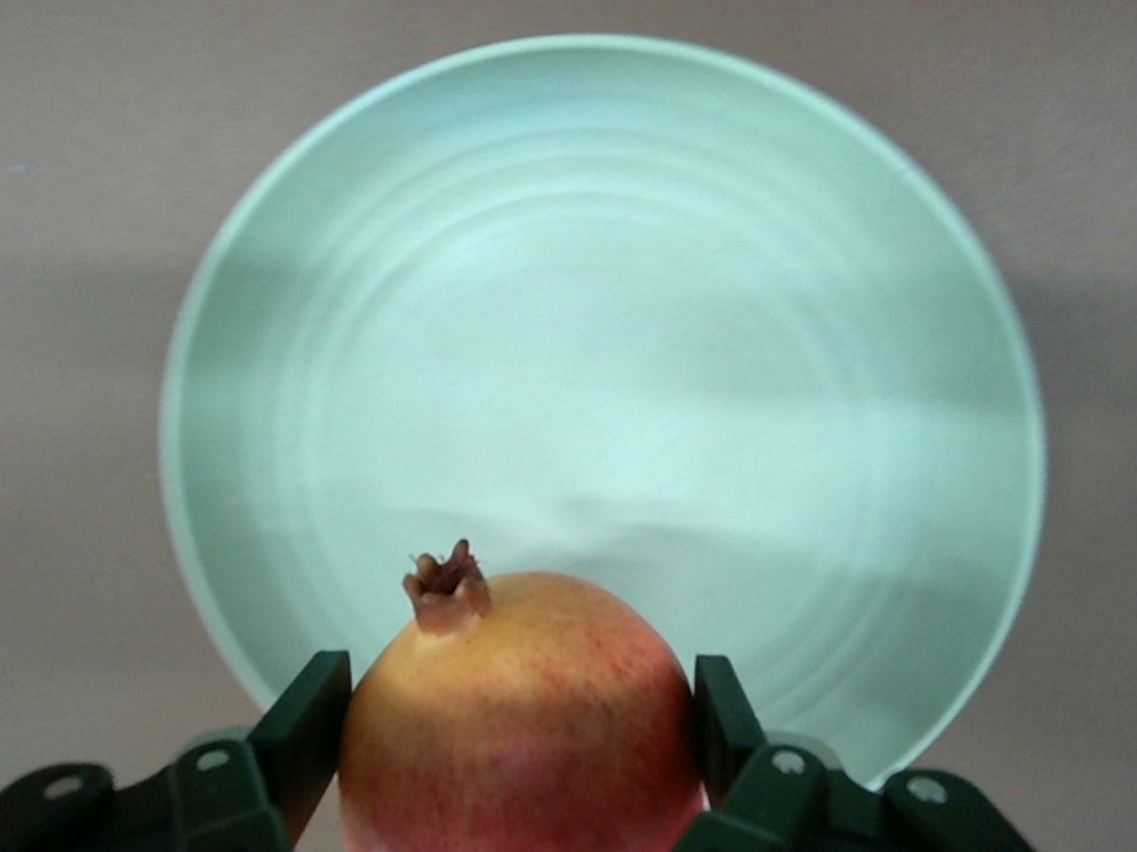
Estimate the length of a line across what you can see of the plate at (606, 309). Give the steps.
Physical span ≈ 21.5 cm
Edges: (174, 336), (1041, 447)
Span in pixels = √((1041 − 174)² + (447 − 336)²) = 874 px
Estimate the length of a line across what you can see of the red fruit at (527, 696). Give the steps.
Physical span ≈ 6.5 cm
Edges: (354, 696), (690, 696)
Span in pixels = 690 − 354 = 336 px
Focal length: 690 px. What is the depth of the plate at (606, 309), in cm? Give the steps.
Depth = focal length × physical span / span in pixels = 690 × 21.5 / 874 = 17.0 cm
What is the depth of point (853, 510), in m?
0.189
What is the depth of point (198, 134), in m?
0.193
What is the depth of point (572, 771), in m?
0.112
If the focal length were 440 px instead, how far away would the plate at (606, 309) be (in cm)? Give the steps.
Depth = focal length × physical span / span in pixels = 440 × 21.5 / 874 = 10.8 cm
